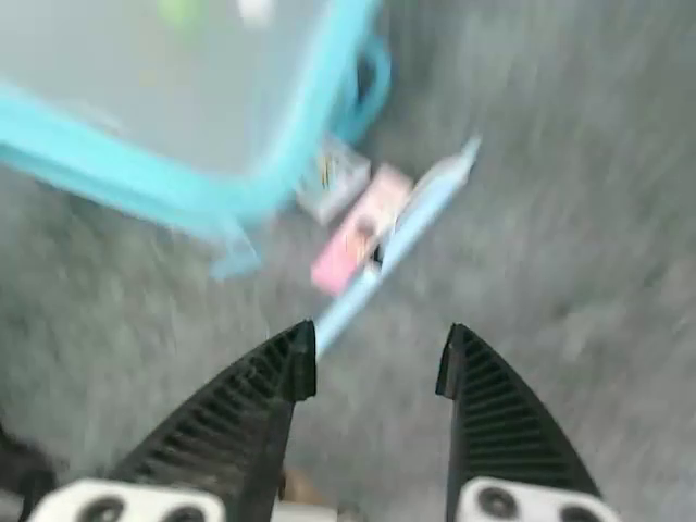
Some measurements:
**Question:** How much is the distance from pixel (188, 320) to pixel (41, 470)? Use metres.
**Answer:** They're about 0.126 metres apart.

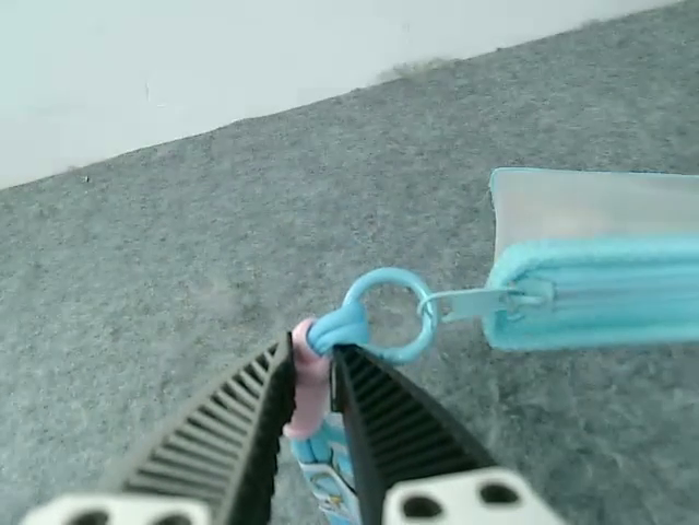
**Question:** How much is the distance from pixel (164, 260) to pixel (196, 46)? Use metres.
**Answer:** They're about 0.183 metres apart.

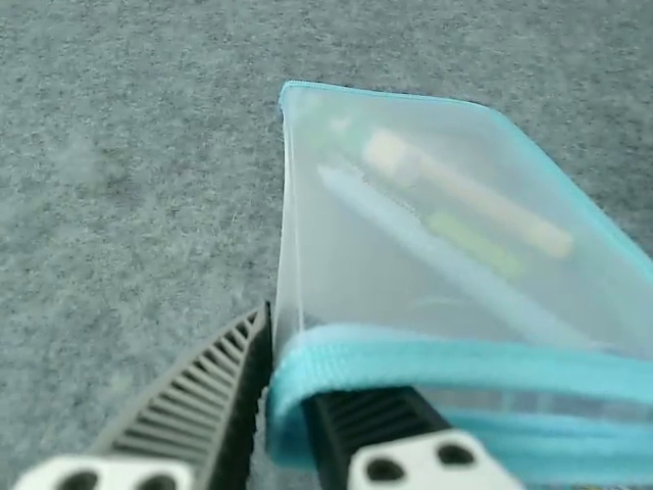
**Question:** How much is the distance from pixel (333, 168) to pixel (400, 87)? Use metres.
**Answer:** They're about 0.095 metres apart.

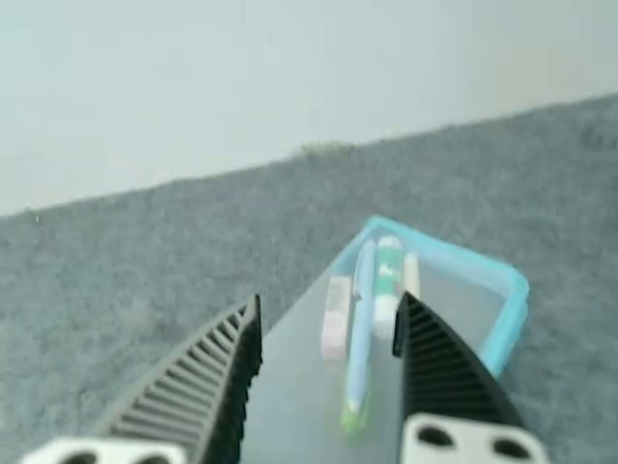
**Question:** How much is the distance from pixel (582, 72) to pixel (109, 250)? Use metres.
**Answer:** They're about 0.528 metres apart.

